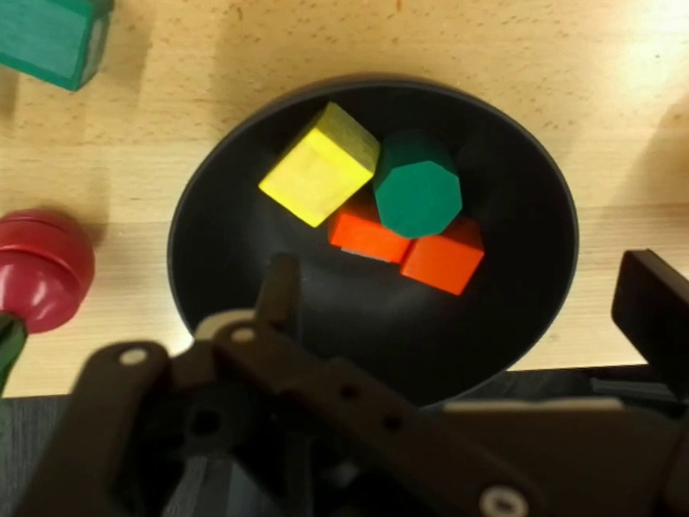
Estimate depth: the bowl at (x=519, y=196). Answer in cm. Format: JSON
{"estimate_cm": 25.9}

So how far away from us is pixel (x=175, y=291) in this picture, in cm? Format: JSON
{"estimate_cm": 23.4}

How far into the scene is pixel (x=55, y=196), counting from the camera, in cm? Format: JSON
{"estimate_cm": 28.8}

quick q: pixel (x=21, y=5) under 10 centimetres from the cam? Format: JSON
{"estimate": false}

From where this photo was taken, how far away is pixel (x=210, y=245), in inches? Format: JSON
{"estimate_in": 10.1}

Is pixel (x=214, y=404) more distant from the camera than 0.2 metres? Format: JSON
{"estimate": false}

